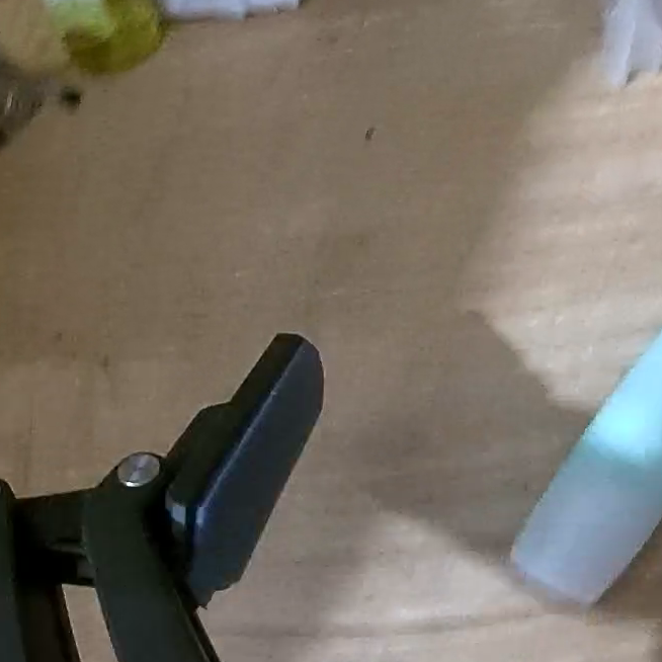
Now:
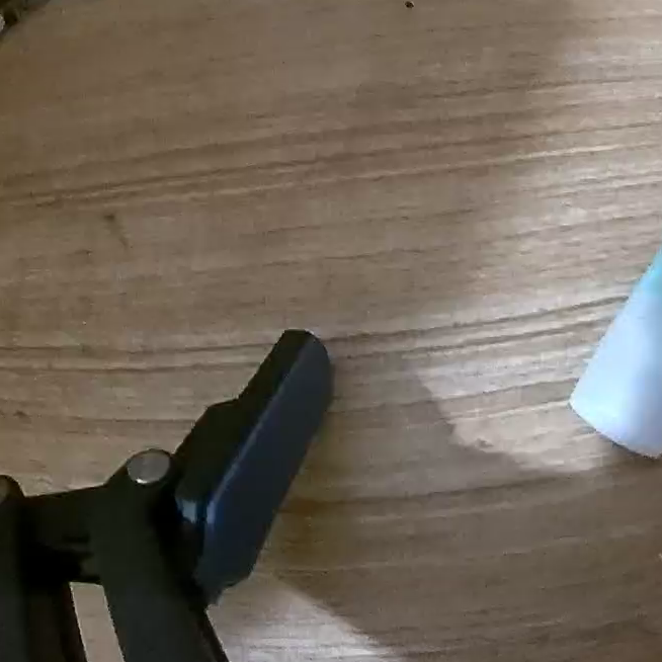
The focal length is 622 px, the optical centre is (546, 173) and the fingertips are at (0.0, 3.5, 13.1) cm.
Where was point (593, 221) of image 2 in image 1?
[542, 374]
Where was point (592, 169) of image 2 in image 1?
[542, 318]
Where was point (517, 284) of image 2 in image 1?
[470, 438]
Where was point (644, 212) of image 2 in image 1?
[592, 364]
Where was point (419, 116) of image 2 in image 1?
[380, 261]
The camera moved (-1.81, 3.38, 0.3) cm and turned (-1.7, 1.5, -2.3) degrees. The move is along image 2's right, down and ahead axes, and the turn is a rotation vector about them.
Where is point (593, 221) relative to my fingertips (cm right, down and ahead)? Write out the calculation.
Match in image 1: (542, 374)
Lens distortion: small
Without the rotation = (542, 374) rotated by (1.7, -1.5, 2.3) degrees = (518, 353)
Shift in y = 353 − 221 = 132 px
Pixels from centre = 353 − 173 = 180 px
Depth = (focal length × move down − pixels from centre × move ahead) / shift = (622 × 3.38 − 180 × 0.3) / 132 = (2102.36 − 54) / 132 = 2048.36 / 132 = 15.5 cm
Right of the camera = (x − centre x) × depth / focal length = (593 − 546) × 15.5 / 622 = 1.2 cm
Down from the camera = (y − centre y) × depth / focal length = (221 − 173) × 15.5 / 622 = 1.2 cm
Offset = (right, down, depth) − fingertips = (1.2, 1.2, 15.5) − (0.0, 3.5, 13.1) = (1.2, -2.3, 2.4) cm
If I closed now, would that point be between the fingertips? no
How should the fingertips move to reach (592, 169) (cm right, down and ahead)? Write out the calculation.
Match in image 1: (542, 318)
Lens distortion: small
Without the rotation = (542, 318) rotated by (1.7, -1.5, 2.3) degrees = (520, 298)
Shift in y = 298 − 169 = 129 px
Pixels from centre = 298 − 173 = 125 px
Depth = (focal length × move down − pixels from centre × move ahead) / shift = (622 × 3.38 − 125 × 0.3) / 129 = (2102.36 − 37.5) / 129 = 2064.86 / 129 = 16.0 cm
Right of the camera = (x − centre x) × depth / focal length = (592 − 546) × 16.0 / 622 = 1.2 cm
Down from the camera = (y − centre y) × depth / focal length = (169 − 173) × 16.0 / 622 = -0.1 cm
Offset = (right, down, depth) − fingertips = (1.2, -0.1, 16.0) − (0.0, 3.5, 13.1) = (1.2, -3.6, 2.9) cm
If I closed now, would that point be between the fingertips? no
